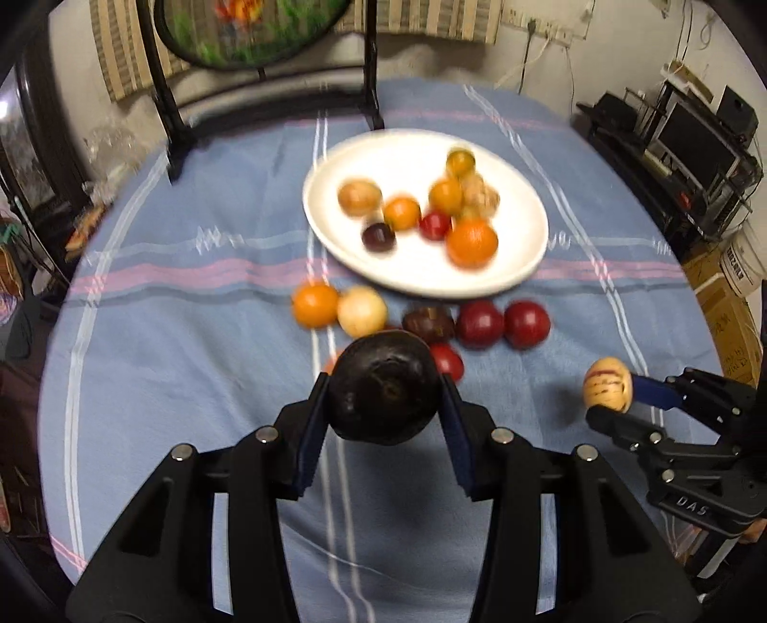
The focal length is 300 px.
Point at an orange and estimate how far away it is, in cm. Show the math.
Location: (472, 241)
Edge pixels: (452, 229), (491, 258)
Span in pixels = √((491 - 452)² + (258 - 229)²) = 49 px
Actual span ≈ 4.1 cm
Depth = focal length · actual span / span in pixels = 300 · 4.1 / 49 = 25.1 cm
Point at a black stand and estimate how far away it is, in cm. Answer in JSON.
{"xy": [185, 137], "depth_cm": 35.8}
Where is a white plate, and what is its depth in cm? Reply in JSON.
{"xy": [403, 161], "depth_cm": 33.9}
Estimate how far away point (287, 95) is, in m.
0.369
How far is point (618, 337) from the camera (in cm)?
23.1
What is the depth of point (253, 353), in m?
0.220
